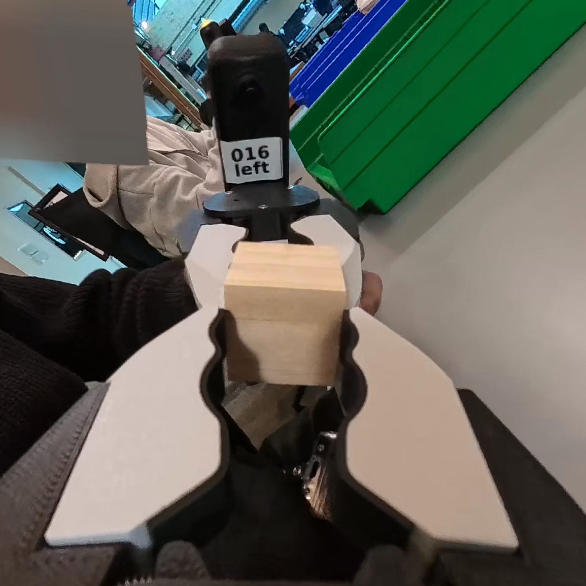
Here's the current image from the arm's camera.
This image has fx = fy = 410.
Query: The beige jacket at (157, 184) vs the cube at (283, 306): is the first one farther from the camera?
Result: Yes.
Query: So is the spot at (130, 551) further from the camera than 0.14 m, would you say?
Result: No.
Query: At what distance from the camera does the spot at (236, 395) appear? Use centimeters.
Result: It's 105.3 cm away.
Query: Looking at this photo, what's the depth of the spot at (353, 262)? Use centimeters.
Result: That's 19.0 cm.
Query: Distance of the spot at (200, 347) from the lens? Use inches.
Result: I'd estimate 4.1 in.
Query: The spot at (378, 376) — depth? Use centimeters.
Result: Its depth is about 9.6 cm.
